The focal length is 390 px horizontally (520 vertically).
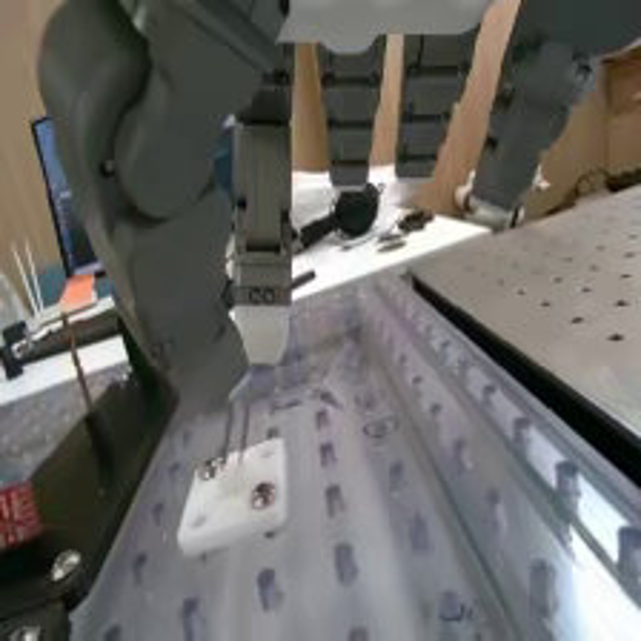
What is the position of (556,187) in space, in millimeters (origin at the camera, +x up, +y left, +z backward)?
(702, -1638, -2749)

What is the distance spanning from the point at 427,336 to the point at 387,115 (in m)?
2.361

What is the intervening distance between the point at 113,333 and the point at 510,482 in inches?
33.14

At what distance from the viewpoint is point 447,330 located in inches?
9.21

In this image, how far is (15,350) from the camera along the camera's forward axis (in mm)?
921

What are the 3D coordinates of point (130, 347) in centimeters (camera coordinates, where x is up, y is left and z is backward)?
(-1.6, 14.1, -28.3)

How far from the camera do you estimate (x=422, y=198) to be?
2.508 meters

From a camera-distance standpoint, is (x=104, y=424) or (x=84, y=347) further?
(x=84, y=347)

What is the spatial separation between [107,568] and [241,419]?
0.084 m

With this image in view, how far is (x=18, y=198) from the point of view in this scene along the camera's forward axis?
2.520 m

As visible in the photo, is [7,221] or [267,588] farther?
[7,221]

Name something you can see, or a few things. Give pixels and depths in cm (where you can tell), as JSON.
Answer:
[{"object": "thin wire paper clip", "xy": [379, 427]}, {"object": "white block", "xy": [238, 499], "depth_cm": 15.0}]

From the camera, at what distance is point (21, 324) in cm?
98.2

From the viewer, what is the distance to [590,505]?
114 millimetres

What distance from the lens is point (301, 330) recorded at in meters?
0.310

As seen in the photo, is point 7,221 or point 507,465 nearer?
point 507,465

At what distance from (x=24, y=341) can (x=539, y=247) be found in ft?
3.672

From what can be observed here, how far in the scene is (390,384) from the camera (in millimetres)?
204
